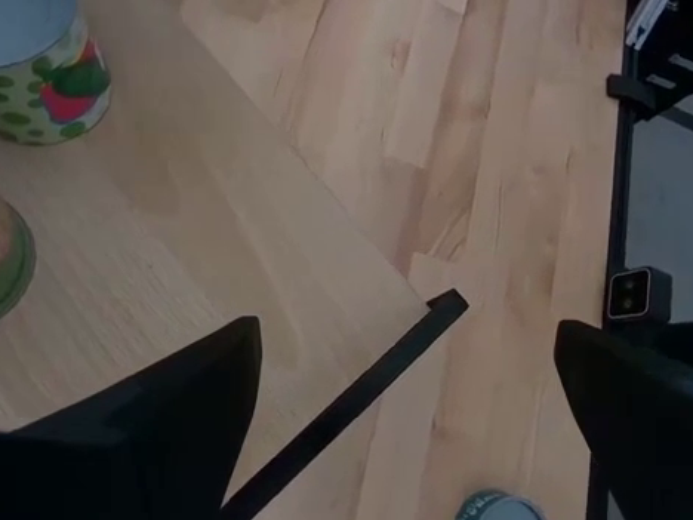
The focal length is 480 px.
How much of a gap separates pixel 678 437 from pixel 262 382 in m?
0.18

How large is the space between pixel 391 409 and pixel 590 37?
0.47m

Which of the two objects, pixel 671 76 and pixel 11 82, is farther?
pixel 671 76

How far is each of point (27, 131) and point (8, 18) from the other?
4.6 cm

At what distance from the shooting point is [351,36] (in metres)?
0.45

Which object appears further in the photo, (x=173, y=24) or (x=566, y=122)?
(x=566, y=122)

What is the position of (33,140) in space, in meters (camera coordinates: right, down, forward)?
(-0.137, -0.053, 0.217)

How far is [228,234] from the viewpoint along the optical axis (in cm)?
23.3

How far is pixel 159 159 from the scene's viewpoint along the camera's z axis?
0.769 ft

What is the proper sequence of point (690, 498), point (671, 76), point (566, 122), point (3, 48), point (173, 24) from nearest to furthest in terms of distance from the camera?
point (690, 498) → point (3, 48) → point (173, 24) → point (566, 122) → point (671, 76)

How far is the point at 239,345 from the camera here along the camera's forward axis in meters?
0.09

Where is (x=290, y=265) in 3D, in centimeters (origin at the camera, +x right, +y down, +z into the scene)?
(-2.7, 0.3, 23.6)

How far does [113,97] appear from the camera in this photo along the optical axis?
0.24 meters

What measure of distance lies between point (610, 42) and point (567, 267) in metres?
0.29

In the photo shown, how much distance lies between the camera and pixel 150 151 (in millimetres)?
234

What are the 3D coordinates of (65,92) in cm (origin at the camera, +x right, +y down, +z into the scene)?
(-11.2, -6.7, 19.7)

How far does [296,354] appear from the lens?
22.5 centimetres

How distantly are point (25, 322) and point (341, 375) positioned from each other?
0.14 m

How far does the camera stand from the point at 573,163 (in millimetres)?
476

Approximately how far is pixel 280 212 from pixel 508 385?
0.27 metres

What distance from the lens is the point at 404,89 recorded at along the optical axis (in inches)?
17.79

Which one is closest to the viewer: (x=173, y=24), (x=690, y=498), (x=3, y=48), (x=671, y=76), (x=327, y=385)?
(x=690, y=498)

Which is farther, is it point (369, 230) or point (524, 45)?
point (524, 45)
